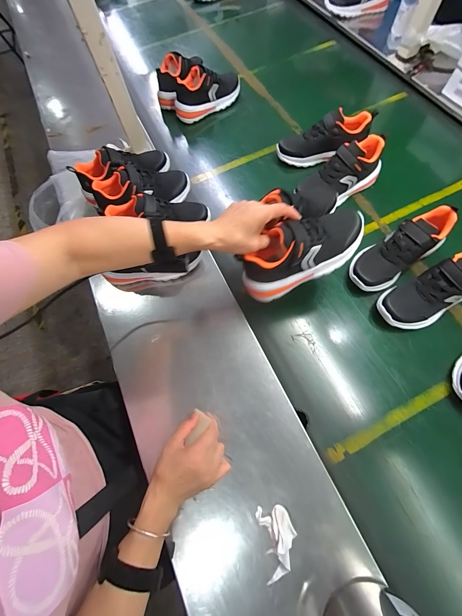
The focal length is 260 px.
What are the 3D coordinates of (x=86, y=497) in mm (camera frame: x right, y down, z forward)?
(-215, 282, 390)

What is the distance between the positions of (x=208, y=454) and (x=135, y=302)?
33.4 cm

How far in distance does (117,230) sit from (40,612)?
0.391 m

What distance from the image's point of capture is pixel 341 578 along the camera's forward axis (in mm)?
375

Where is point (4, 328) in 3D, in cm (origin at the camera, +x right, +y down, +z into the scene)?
(-117.7, 10.4, 135.9)

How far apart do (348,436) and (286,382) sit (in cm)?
13.5

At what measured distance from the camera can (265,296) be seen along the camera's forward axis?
458 millimetres

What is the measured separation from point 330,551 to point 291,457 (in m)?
0.132

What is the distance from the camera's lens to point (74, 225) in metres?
0.336

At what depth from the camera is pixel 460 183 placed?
0.650 m

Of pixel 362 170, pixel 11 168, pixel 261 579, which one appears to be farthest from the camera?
pixel 11 168

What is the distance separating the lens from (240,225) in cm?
38.3

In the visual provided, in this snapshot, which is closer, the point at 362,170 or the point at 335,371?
the point at 335,371

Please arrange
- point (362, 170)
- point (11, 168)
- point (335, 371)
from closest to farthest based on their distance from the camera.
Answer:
point (335, 371), point (362, 170), point (11, 168)

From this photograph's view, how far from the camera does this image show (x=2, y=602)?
21.4cm

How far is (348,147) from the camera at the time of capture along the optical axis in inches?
22.68

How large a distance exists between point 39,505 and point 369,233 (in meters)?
0.729

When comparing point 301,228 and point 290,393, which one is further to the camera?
point 290,393

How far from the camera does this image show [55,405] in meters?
0.483

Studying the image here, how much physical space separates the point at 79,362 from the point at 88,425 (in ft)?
3.127

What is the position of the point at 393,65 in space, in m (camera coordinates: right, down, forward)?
(0.518, -0.772, 0.835)

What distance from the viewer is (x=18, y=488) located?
0.249 meters
